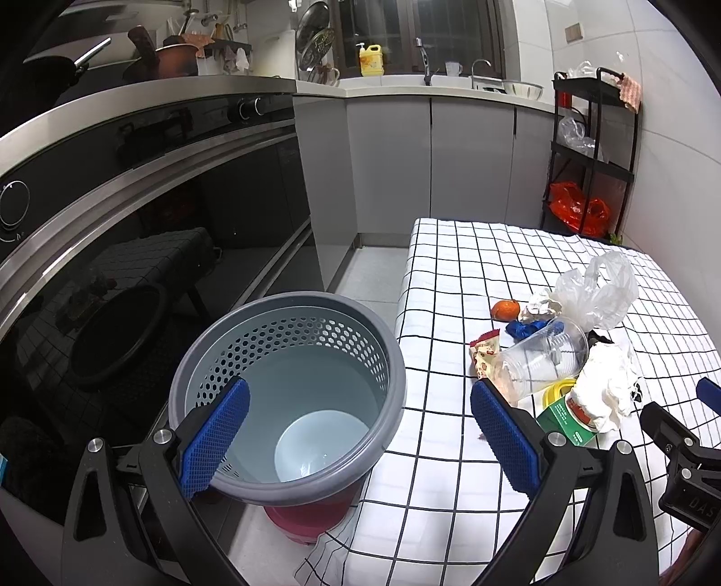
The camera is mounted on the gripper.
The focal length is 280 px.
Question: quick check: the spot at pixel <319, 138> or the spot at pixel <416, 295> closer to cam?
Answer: spot at pixel <416, 295>

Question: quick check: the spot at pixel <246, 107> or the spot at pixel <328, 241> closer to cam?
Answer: spot at pixel <246, 107>

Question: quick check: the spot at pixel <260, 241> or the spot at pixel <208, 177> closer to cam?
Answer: spot at pixel <208, 177>

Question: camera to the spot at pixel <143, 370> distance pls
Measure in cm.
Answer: 28.0

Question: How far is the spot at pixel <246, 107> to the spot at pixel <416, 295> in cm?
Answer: 45.9

